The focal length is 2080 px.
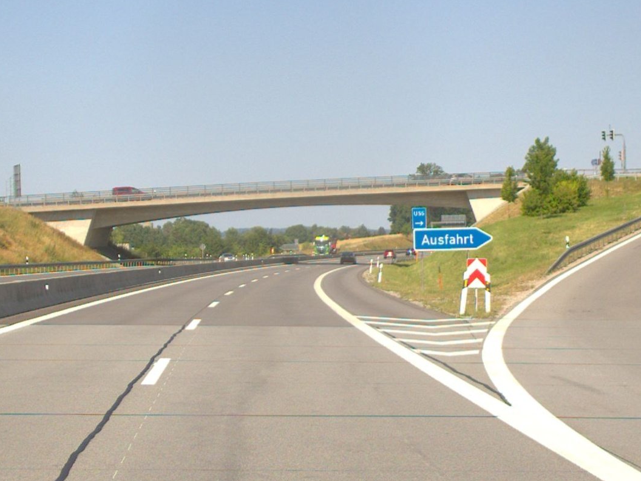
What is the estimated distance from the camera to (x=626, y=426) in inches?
735

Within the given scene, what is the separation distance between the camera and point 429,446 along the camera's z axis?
16468 millimetres

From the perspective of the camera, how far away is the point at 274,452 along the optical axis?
627 inches

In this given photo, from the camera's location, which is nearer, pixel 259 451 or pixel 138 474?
pixel 138 474

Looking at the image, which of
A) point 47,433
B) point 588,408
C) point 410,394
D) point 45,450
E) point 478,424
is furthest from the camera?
point 410,394

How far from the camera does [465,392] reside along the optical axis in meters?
22.7

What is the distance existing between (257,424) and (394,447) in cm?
233

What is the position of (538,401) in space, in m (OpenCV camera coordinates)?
(2.25, 1.65, 21.54)

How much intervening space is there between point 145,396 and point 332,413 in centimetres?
268

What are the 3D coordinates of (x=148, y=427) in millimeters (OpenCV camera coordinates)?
(-1489, 1609, 17937)

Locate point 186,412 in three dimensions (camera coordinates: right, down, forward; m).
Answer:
(-1.27, 1.61, 19.59)

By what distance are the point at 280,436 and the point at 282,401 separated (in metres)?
3.80

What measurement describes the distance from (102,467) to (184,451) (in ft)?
4.51

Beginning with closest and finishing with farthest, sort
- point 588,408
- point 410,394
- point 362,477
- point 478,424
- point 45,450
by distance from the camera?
point 362,477 → point 45,450 → point 478,424 → point 588,408 → point 410,394

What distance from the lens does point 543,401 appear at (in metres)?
21.4

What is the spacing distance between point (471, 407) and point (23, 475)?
7.11 metres

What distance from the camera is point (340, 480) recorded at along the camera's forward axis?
1386 cm

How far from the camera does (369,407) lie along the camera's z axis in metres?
20.2

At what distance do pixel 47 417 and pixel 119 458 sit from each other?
3.58 m

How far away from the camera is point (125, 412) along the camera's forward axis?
1927 centimetres

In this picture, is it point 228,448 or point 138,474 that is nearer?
point 138,474

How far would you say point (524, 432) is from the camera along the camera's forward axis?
1782 centimetres
